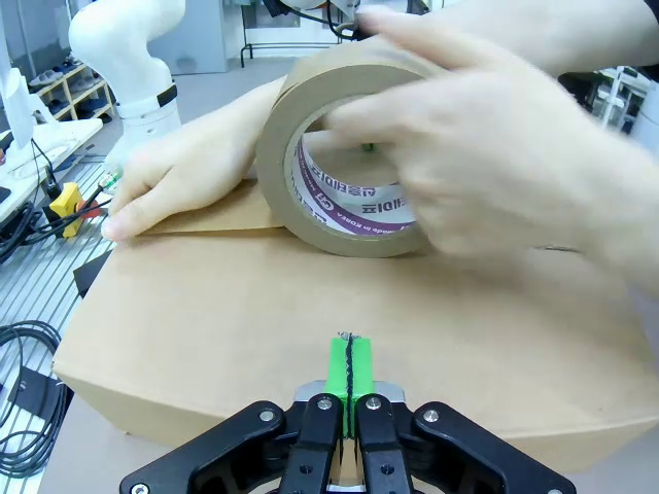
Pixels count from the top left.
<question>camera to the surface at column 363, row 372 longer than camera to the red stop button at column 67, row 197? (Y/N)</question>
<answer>N</answer>
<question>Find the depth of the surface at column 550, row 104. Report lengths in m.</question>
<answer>0.120 metres</answer>
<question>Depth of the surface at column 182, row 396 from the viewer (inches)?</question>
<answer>6.0 inches</answer>
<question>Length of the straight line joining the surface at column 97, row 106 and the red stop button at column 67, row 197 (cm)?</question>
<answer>284.0 centimetres</answer>
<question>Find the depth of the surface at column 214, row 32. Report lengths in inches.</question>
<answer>120.4 inches</answer>
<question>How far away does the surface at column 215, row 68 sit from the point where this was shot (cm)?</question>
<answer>333.6 centimetres</answer>
